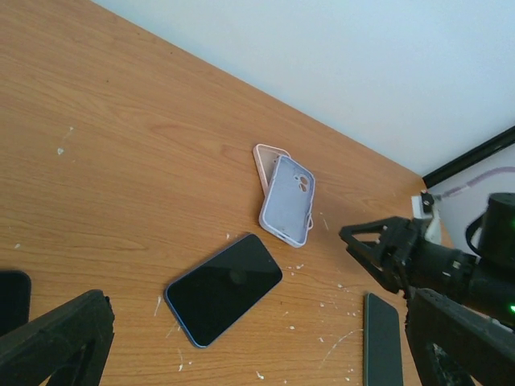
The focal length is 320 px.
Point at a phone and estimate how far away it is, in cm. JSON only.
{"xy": [213, 295], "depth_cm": 33.4}
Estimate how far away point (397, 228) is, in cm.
36.8
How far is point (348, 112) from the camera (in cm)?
70.3
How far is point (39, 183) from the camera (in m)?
0.294
